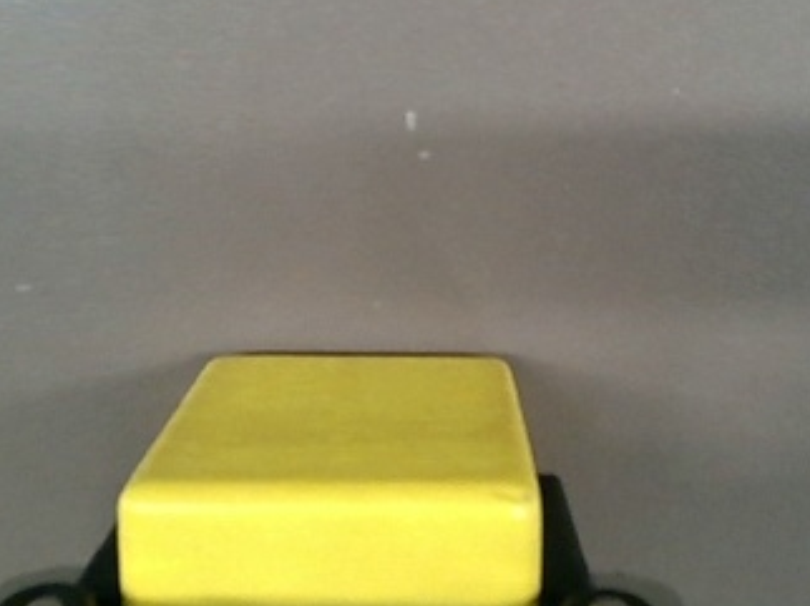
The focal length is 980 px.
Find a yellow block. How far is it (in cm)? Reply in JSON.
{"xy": [330, 511], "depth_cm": 11.5}
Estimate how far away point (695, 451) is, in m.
0.17
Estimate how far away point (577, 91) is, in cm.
15.9
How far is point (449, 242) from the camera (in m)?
0.16
